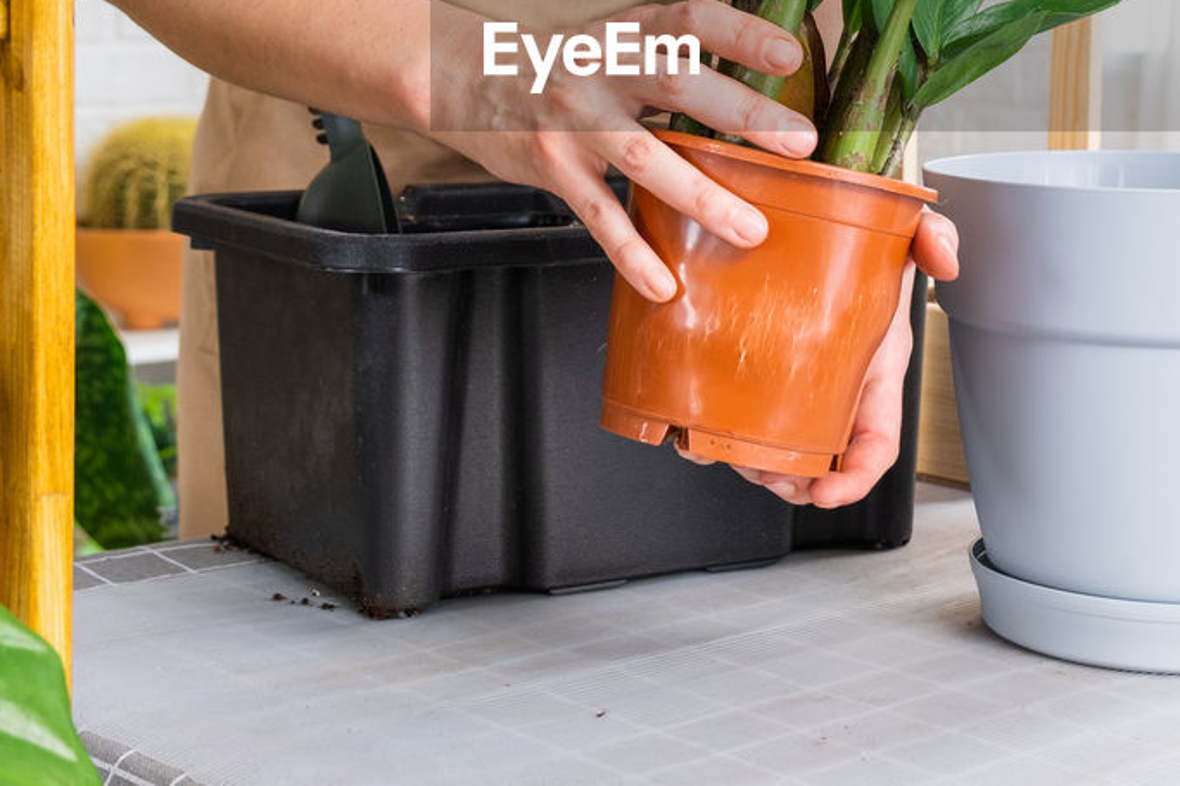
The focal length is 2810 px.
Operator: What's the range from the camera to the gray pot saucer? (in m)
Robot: The depth is 1.18 m.
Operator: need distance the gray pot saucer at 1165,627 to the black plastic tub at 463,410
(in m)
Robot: About 0.32 m.
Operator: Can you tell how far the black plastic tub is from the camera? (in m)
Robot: Around 1.26 m.
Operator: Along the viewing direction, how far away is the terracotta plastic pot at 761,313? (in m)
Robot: Its depth is about 1.10 m.
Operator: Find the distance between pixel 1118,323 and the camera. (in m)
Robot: It's about 1.17 m away.
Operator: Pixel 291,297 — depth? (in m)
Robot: The depth is 1.28 m.
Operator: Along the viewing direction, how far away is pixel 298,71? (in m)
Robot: That's 1.29 m.
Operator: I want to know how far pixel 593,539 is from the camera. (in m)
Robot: 1.29 m, roughly.
